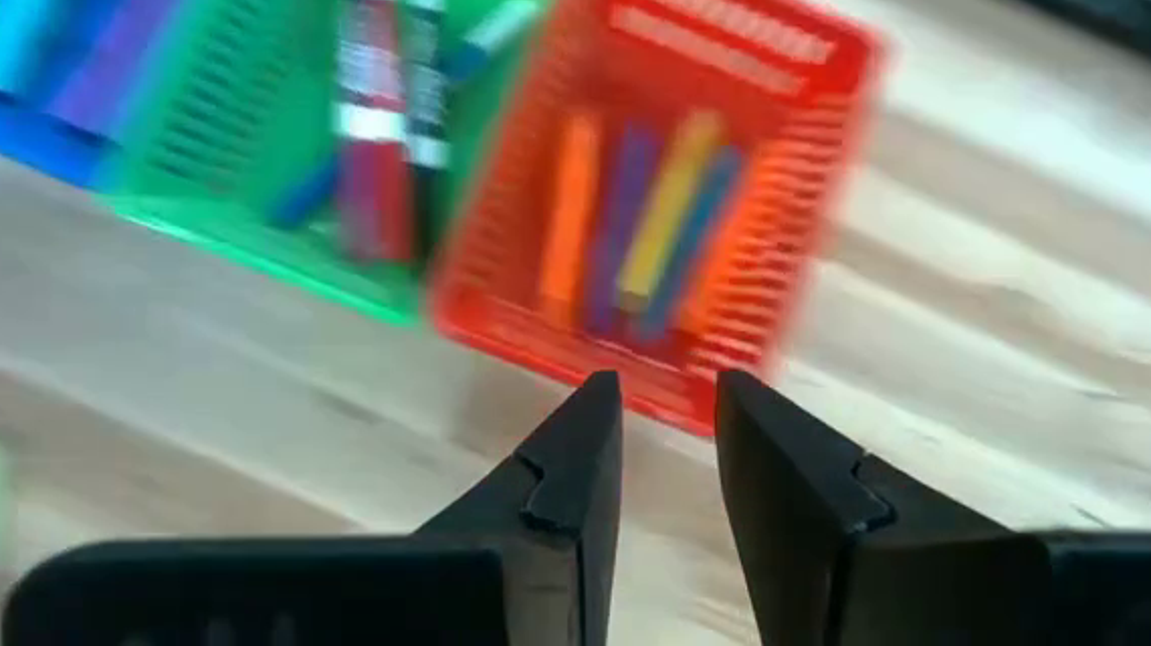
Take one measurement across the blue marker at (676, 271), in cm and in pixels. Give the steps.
Physical size ≈ 8.7 cm
Opposite edges: (645, 340), (733, 149)
Size in pixels = √((733 - 645)² + (340 - 149)²) = 210 px
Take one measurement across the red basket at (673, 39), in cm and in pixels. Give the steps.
Physical size ≈ 11.2 cm
Opposite edges: (506, 116), (812, 248)
Size in pixels = √((812 - 506)² + (248 - 116)²) = 333 px
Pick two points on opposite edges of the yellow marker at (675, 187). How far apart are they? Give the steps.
Physical size ≈ 8.8 cm
Opposite edges: (625, 307), (707, 112)
Size in pixels = √((707 - 625)² + (307 - 112)²) = 212 px
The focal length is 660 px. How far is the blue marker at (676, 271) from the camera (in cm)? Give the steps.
Distance = focal length · physical size / size in pixels = 660 · 8.7 / 210 = 27.3 cm
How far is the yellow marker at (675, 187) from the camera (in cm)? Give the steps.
Distance = focal length · physical size / size in pixels = 660 · 8.8 / 212 = 27.4 cm
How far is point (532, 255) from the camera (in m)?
0.270
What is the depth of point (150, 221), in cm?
21.2
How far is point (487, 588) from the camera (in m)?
0.036
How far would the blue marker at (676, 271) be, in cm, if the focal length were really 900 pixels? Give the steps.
Distance = focal length · physical size / size in pixels = 900 · 8.7 / 210 = 37.3 cm
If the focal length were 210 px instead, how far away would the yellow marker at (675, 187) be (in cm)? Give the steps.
Distance = focal length · physical size / size in pixels = 210 · 8.8 / 212 = 8.7 cm
